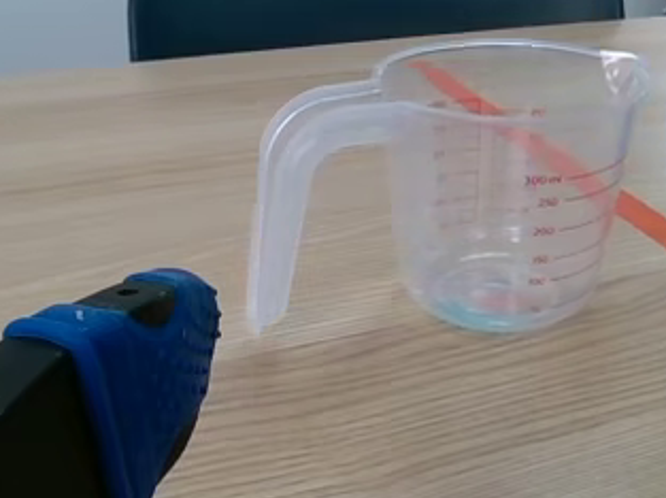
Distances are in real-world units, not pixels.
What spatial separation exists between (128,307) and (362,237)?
10.73 inches

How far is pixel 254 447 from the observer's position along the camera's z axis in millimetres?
254

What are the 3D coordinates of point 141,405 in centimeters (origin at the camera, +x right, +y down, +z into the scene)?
(-2.4, 2.0, 10.8)

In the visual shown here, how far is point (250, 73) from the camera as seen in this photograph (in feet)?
1.985

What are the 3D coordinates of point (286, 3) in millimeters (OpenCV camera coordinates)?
(-38, -205, 727)

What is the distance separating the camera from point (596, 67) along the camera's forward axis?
0.301 meters

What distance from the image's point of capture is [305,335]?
0.307 meters

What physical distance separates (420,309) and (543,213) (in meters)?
0.070

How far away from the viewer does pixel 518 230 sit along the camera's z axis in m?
0.275

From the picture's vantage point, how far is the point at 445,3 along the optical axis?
0.754 meters

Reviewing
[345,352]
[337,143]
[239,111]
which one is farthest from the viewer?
[239,111]

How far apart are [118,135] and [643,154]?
29.7 centimetres

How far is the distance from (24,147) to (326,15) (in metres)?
0.334

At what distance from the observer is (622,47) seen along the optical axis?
0.660 m

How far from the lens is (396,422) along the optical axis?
10.31 inches

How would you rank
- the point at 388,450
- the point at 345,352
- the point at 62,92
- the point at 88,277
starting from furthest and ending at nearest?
the point at 62,92 → the point at 88,277 → the point at 345,352 → the point at 388,450

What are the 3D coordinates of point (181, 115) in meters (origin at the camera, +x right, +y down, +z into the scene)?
(-0.091, -0.080, 0.526)

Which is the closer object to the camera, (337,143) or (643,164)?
(337,143)

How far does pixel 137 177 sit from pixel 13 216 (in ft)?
0.215

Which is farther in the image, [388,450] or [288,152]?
[288,152]

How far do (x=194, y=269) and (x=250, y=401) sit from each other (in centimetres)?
9.5

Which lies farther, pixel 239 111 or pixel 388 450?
pixel 239 111

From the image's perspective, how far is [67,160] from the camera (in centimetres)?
46.4
